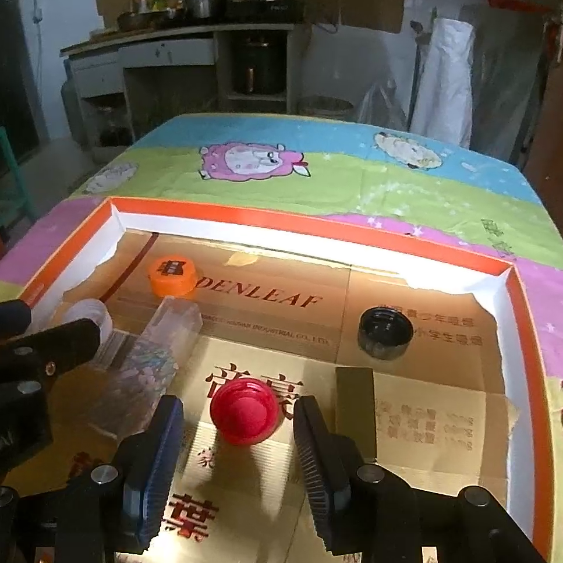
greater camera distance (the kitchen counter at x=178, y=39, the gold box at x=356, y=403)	kitchen counter
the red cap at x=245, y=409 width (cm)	3.2
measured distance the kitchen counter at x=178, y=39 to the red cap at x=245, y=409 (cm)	170.4
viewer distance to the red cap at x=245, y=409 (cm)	16.1
